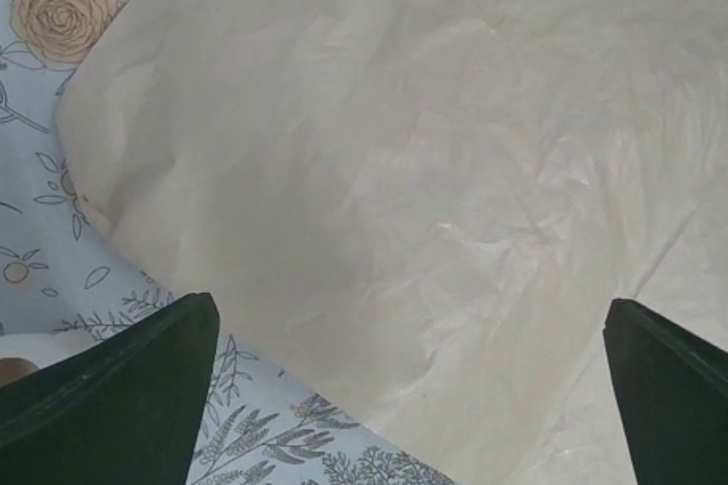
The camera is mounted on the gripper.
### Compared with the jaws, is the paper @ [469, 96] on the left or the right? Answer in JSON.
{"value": "right"}

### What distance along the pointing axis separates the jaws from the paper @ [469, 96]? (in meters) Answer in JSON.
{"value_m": 0.161}

